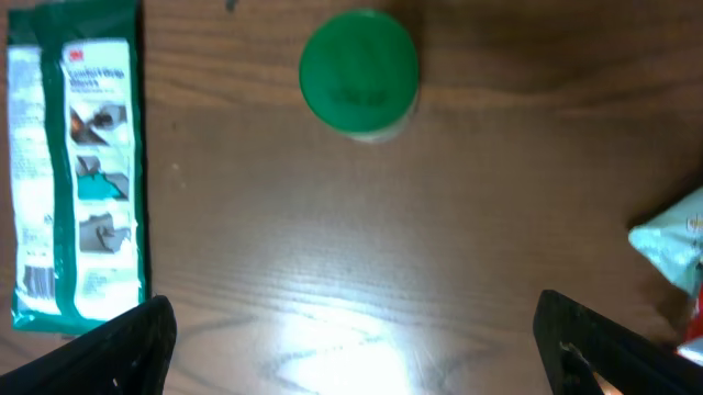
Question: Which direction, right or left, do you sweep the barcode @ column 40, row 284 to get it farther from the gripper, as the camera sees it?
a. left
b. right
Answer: a. left

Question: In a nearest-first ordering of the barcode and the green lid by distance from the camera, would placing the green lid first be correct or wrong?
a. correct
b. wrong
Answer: a. correct

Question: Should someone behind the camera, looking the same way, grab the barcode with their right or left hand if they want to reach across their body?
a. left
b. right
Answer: b. right

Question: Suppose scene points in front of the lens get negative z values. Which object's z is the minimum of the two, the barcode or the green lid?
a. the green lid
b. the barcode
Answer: b. the barcode

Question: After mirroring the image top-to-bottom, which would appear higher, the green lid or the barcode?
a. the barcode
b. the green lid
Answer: a. the barcode

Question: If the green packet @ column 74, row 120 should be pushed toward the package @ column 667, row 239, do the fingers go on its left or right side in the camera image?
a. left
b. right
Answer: a. left

